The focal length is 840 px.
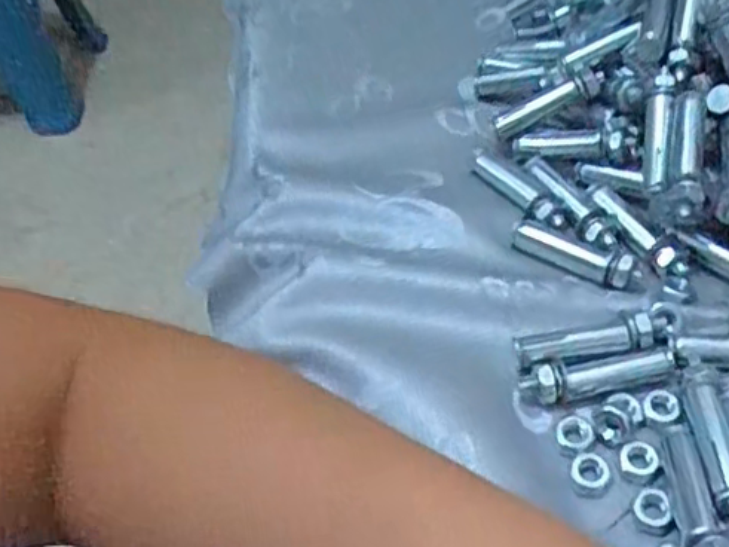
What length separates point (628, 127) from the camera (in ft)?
1.157

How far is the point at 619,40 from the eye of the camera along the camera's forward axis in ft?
1.205

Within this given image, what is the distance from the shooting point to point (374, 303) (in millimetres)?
322

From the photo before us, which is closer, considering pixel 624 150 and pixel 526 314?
pixel 526 314

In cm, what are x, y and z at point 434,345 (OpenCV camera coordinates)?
(2.6, 2.7, 31.1)

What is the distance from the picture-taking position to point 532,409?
294mm

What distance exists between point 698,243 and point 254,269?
18.1 cm

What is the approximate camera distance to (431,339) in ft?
1.026

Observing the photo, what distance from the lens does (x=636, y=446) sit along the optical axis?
279 millimetres

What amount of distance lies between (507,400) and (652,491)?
2.32 inches

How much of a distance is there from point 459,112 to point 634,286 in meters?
0.131

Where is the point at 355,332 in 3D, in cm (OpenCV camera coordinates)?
(-0.3, 2.2, 31.5)

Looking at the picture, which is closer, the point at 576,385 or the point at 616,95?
the point at 576,385

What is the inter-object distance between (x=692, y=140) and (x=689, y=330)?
0.259ft

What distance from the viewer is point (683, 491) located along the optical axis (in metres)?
0.264

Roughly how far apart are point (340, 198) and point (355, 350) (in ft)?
0.254

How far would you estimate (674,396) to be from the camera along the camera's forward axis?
288 mm

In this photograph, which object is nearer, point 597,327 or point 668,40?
point 597,327

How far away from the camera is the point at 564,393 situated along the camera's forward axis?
0.291 m

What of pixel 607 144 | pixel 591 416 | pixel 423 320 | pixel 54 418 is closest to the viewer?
pixel 54 418

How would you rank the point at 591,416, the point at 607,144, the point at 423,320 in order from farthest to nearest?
the point at 607,144
the point at 423,320
the point at 591,416

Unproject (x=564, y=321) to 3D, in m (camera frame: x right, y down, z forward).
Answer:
(0.075, 0.018, 0.309)

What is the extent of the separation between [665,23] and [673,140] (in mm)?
58
